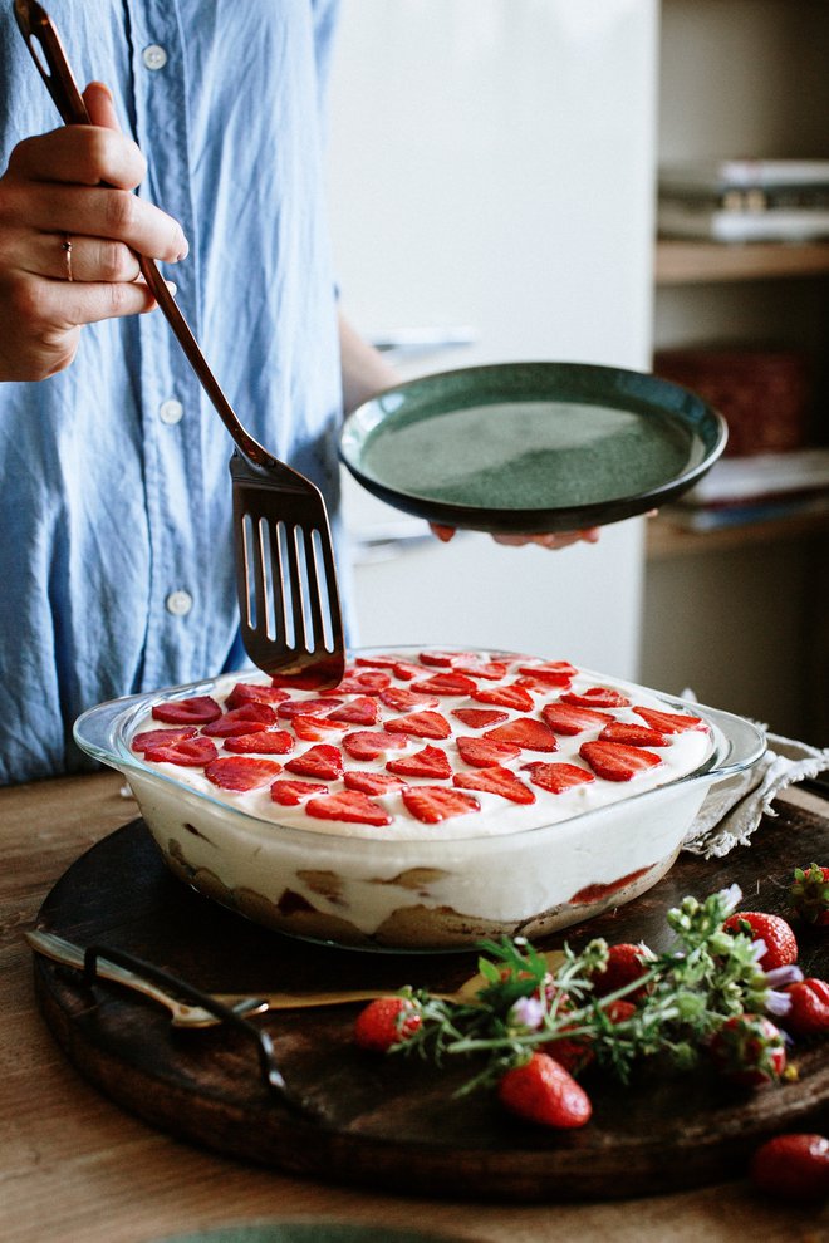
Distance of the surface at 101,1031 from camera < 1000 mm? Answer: Yes
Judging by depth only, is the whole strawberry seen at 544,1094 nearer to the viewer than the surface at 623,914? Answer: Yes
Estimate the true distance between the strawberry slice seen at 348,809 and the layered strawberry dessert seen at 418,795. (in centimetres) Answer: I'd say 3.2 cm.
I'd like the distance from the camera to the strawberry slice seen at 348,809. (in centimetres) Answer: The camera is 85.9 cm from the strawberry slice seen at 348,809.
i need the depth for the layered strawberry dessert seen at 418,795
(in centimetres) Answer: It's roughly 86.9 cm from the lens.
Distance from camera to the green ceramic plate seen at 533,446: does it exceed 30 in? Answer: Yes
